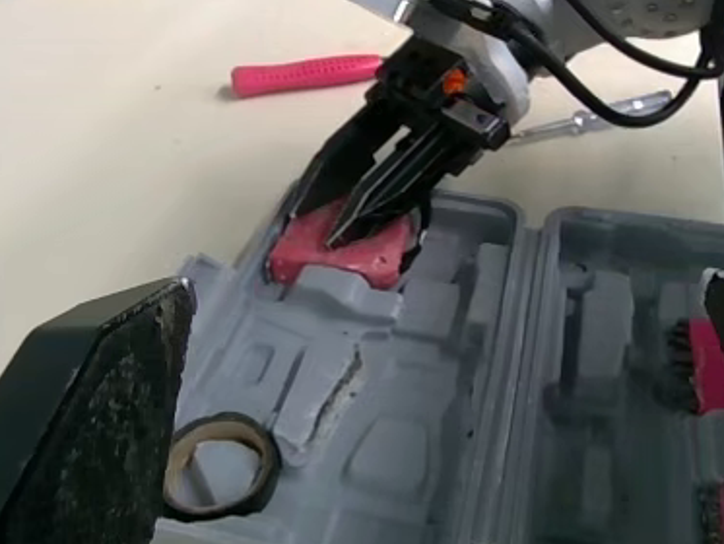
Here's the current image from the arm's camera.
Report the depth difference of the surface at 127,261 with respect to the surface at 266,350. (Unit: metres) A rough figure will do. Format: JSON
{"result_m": 0.06}
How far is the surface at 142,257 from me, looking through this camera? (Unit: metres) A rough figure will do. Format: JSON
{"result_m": 0.38}
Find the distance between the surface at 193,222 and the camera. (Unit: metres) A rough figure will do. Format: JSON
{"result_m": 0.39}
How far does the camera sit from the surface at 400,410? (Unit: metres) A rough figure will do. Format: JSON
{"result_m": 0.29}
